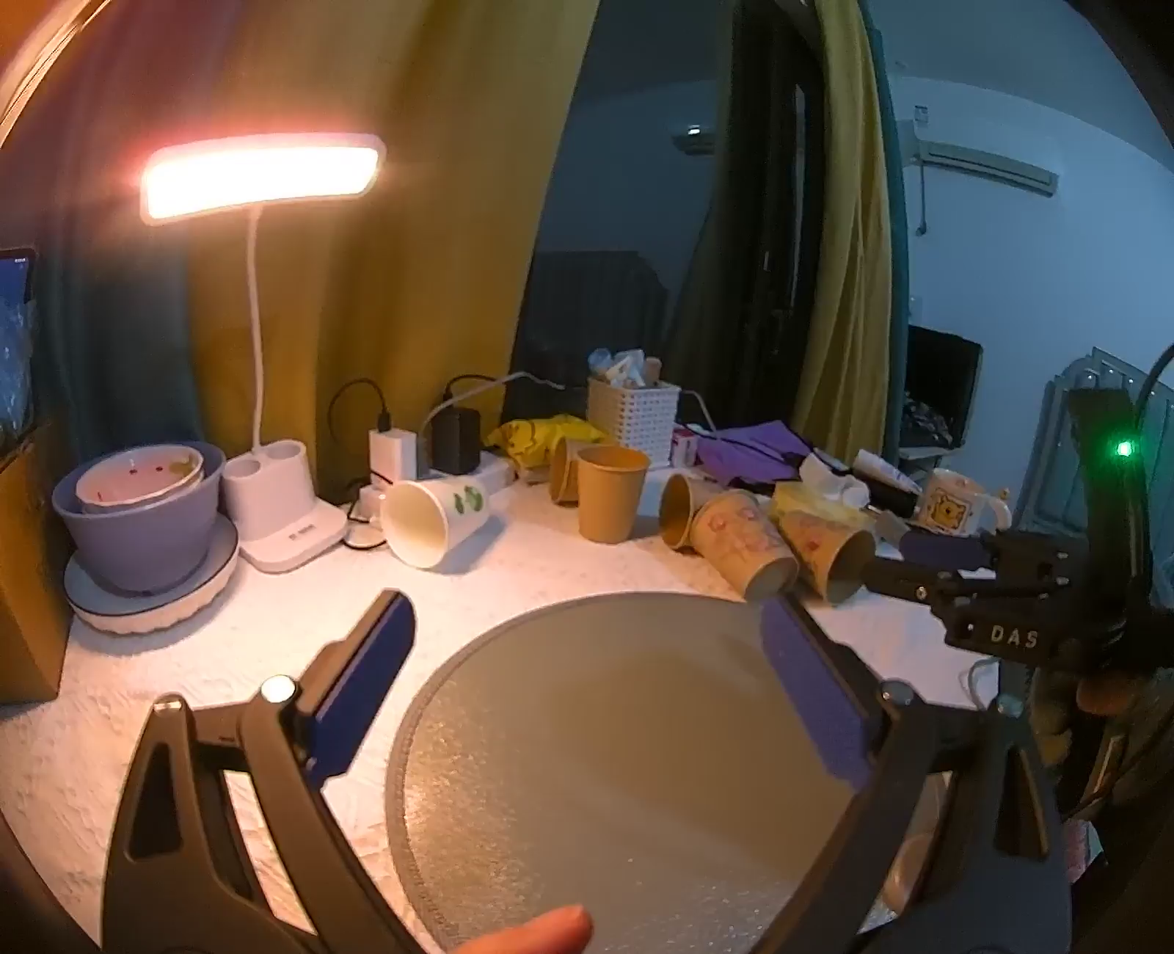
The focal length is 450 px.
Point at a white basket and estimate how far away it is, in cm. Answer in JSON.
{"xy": [637, 419], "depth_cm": 57.9}
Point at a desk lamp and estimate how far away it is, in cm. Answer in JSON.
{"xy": [283, 525], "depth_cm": 33.3}
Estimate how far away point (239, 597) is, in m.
0.255
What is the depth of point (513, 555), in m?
0.390
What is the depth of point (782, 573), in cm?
33.5
